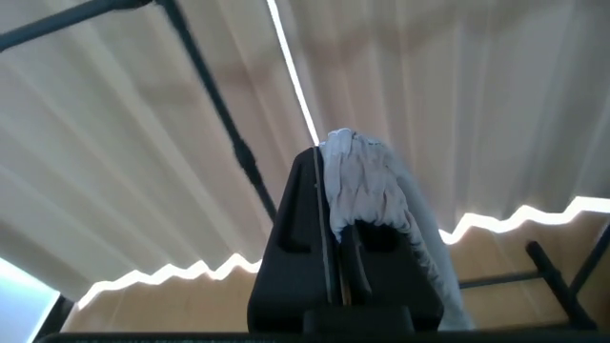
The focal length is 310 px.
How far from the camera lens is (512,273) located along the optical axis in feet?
3.465

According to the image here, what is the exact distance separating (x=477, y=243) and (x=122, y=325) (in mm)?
1514

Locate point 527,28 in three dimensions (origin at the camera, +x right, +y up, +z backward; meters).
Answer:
(0.518, 0.324, -0.722)

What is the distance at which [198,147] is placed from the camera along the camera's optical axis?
95.1 cm

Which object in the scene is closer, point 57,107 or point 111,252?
point 57,107

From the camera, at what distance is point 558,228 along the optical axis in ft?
3.699

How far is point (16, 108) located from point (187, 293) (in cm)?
93.3

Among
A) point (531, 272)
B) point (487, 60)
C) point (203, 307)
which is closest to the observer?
point (487, 60)

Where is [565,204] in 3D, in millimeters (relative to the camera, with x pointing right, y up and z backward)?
(939, -128, -1115)

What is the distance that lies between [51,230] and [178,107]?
33.66 inches

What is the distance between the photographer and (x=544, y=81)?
0.802 meters

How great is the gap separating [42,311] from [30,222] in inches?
20.13

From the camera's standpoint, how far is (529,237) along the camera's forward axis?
3.709 ft

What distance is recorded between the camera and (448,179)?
1021 mm

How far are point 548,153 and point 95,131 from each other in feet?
4.495

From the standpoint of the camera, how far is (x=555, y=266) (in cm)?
103.7

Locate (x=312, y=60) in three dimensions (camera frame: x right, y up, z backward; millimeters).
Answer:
(23, 263, -761)

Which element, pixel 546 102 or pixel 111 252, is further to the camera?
pixel 111 252

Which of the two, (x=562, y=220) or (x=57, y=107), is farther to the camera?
(x=562, y=220)

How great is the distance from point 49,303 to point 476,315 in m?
1.807

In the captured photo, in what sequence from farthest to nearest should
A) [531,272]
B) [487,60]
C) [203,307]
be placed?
[203,307] → [531,272] → [487,60]

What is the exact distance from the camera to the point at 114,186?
41.23 inches

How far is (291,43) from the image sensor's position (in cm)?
71.9
